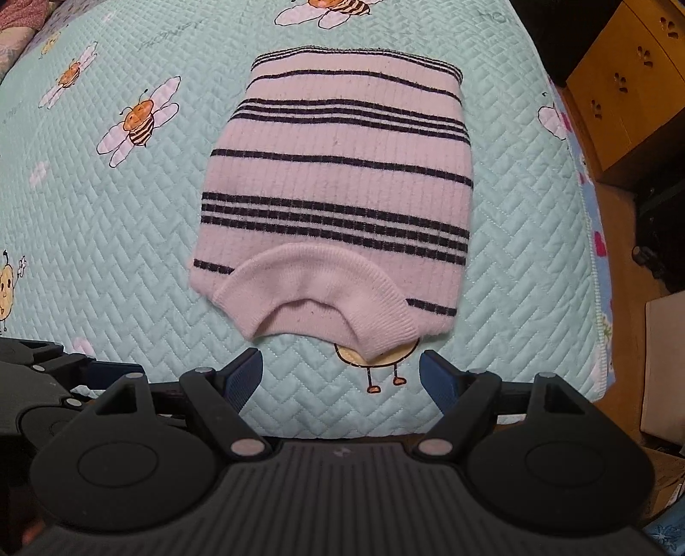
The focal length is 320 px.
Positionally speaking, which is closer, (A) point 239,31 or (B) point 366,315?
(B) point 366,315

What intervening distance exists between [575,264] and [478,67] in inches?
10.44

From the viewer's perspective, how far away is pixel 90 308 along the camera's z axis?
30.6cm

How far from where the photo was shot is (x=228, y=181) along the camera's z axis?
0.268m

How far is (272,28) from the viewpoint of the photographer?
0.325m

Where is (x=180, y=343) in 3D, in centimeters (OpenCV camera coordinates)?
(-17.2, 6.8, 29.8)

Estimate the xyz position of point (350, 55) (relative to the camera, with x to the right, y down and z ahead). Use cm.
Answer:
(0.6, -23.2, 27.3)

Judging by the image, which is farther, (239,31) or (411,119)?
(239,31)

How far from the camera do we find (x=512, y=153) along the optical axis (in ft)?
0.997

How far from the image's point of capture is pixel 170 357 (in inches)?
11.64

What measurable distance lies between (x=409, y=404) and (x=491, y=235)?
0.185 meters

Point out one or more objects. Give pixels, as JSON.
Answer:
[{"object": "wooden dresser", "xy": [629, 86]}]

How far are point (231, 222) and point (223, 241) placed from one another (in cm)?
1.9

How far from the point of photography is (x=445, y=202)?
251mm

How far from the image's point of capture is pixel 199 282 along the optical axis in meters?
0.270

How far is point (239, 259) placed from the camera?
0.269 metres

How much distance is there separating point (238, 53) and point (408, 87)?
0.229 meters
